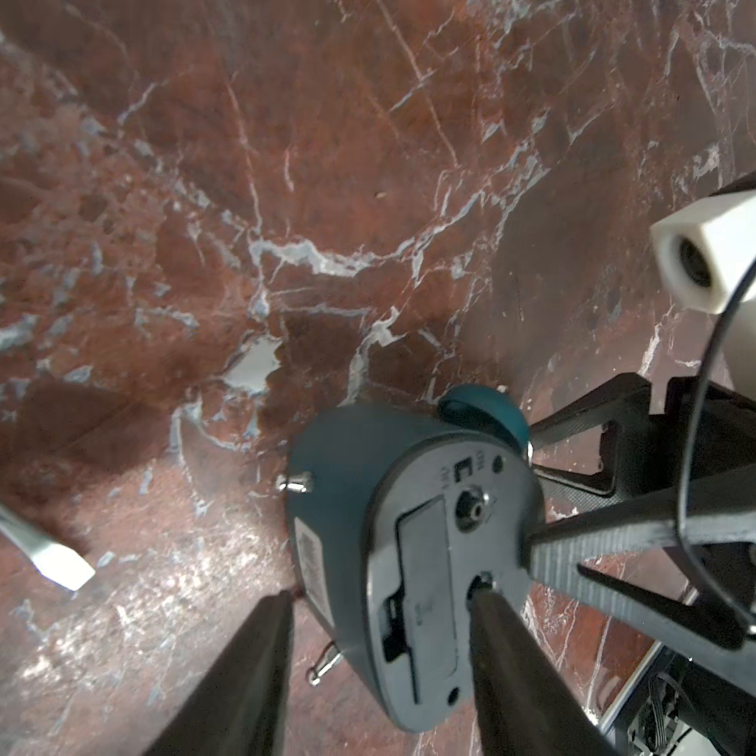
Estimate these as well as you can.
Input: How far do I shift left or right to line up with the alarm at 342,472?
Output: left 1.1 centimetres
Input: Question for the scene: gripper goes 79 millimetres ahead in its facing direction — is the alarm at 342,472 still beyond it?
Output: no
